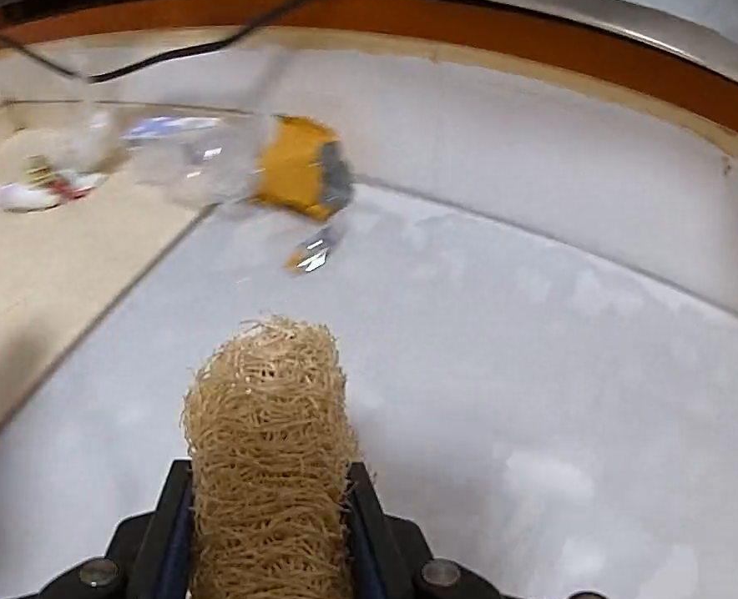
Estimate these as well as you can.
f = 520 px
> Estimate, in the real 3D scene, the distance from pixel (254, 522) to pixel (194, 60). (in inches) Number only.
14.4
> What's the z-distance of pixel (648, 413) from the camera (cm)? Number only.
24.2
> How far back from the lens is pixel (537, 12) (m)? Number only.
0.232
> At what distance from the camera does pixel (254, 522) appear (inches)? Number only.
3.8
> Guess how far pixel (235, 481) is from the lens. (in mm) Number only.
101
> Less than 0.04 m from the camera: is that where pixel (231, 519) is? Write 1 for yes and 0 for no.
0
